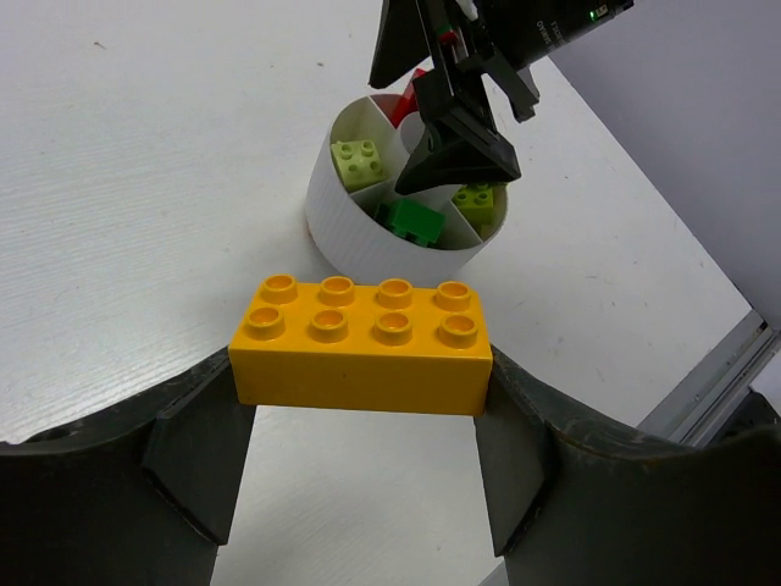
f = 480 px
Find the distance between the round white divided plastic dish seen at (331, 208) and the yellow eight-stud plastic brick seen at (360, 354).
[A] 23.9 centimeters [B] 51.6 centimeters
A
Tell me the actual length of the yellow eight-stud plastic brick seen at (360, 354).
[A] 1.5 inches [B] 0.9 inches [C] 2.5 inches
C
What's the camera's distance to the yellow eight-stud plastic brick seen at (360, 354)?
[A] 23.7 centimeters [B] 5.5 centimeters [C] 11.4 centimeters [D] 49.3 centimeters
C
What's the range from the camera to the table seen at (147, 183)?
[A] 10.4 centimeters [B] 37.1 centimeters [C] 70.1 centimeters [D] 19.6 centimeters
B
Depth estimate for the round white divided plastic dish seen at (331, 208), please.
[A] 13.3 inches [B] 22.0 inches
A
